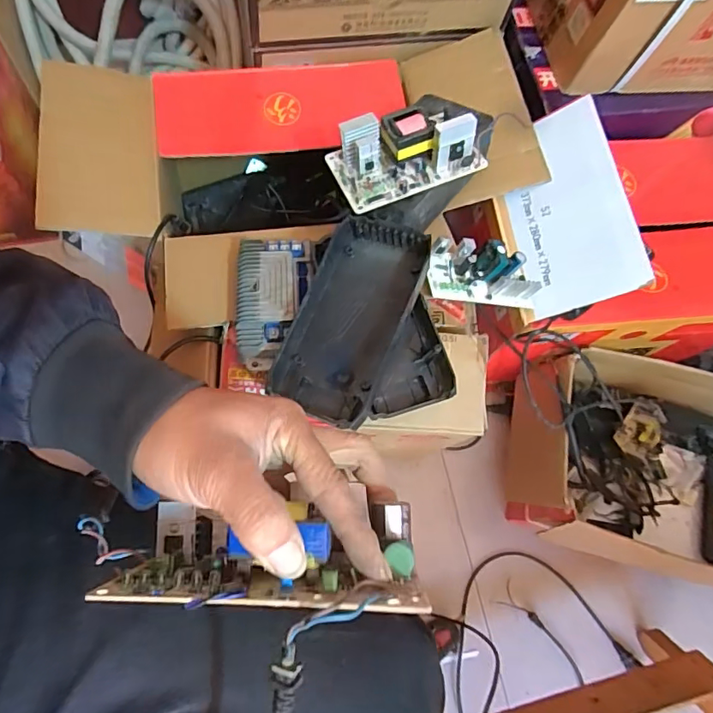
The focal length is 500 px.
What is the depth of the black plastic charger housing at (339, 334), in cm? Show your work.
Edges: (391, 224), (309, 415)
Actual size ≈ 21.8 cm
Size in the image = sqrt((391 - 309)^2 + (415 - 224)^2) = 208 px
Depth = focal length * actual size / size in the image = 500 * 21.8 / 208 = 52.4 cm
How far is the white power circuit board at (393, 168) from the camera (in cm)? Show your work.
Edges: (333, 175), (492, 118)
Actual size ≈ 19.5 cm
Size in the image = sqrt((492 - 333)^2 + (175 - 118)^2) = 169 px
Depth = focal length * actual size / size in the image = 500 * 19.5 / 169 = 57.7 cm
